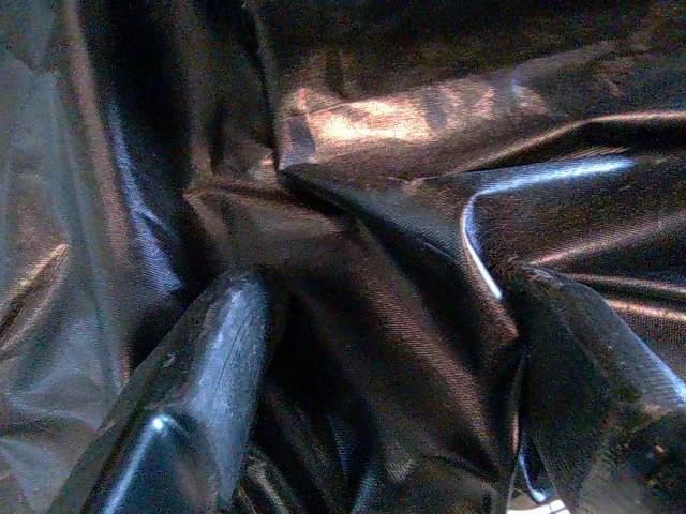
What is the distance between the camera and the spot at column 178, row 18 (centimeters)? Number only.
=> 10.1
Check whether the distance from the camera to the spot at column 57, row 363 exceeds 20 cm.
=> No
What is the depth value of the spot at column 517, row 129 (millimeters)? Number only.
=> 114
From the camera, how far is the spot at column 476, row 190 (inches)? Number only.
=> 4.0
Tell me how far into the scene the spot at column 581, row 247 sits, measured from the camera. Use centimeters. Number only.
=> 10.4
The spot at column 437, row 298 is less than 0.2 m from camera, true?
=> Yes
